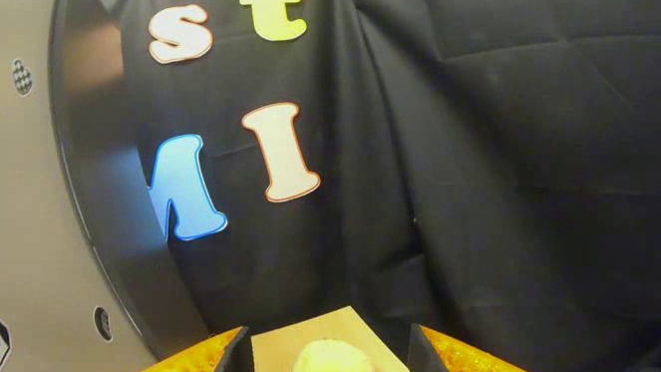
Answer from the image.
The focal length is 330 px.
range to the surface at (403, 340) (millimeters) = 939
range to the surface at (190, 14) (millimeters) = 797
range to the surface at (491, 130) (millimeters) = 665
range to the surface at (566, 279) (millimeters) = 540
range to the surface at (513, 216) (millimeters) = 643
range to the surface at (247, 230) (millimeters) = 851
